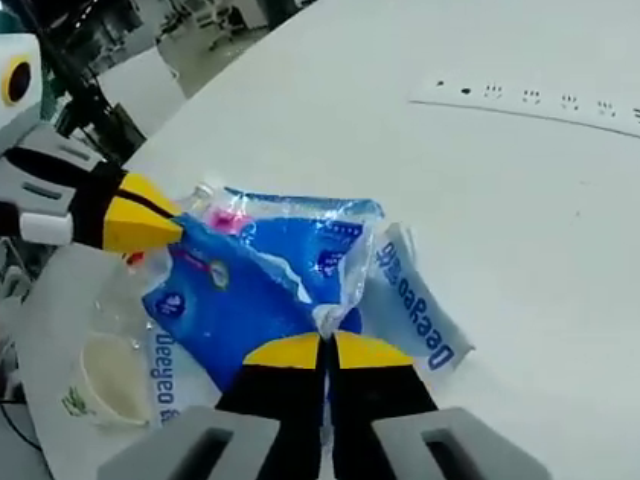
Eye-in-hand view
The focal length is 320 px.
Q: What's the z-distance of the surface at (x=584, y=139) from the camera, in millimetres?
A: 195 mm
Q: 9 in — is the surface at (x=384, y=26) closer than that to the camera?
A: no
